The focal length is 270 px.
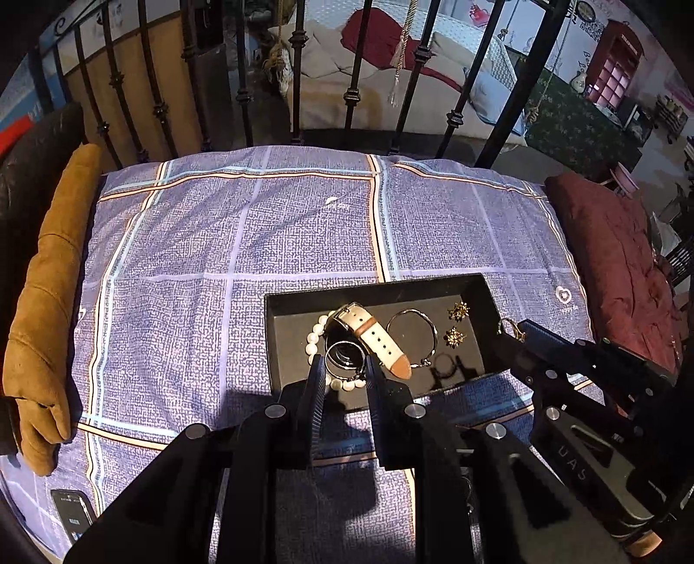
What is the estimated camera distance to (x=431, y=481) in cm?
4.9

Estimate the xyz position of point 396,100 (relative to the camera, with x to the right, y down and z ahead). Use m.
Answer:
(0.186, -0.717, 0.796)

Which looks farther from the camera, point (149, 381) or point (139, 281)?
point (139, 281)

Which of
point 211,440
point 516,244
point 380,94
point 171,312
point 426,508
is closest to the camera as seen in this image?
point 426,508

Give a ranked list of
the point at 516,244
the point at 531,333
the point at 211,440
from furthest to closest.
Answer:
the point at 516,244, the point at 531,333, the point at 211,440

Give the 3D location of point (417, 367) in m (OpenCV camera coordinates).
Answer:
(0.062, 0.066, 0.222)

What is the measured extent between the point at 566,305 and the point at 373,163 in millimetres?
336

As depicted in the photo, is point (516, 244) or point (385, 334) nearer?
point (385, 334)

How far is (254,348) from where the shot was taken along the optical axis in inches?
8.23

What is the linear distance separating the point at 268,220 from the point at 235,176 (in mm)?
93

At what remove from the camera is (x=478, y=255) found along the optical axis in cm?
28.9

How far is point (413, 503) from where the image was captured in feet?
0.525

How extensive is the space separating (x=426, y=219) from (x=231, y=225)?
0.740ft

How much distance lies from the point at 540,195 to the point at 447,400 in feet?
1.381

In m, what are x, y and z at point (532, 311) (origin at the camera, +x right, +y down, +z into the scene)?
(0.224, 0.024, 0.264)

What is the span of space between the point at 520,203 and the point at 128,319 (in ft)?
1.779

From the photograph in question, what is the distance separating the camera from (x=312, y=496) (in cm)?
15.8

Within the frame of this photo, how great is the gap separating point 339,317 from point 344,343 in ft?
0.141

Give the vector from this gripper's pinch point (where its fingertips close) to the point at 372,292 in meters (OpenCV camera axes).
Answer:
(0.021, -0.034, 0.090)

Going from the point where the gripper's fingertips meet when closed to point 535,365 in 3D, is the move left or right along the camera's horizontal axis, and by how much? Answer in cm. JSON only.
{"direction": "right", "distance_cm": 10.0}

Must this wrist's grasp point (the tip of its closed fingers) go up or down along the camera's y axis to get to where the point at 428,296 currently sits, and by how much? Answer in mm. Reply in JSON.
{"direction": "up", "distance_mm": 30}

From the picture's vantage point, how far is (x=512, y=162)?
1313mm

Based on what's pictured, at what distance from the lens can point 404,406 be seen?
3.25 inches

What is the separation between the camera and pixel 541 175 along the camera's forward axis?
1.347 m

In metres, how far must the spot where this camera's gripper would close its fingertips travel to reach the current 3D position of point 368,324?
0.048

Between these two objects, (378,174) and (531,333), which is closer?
(531,333)

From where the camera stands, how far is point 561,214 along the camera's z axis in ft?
1.106
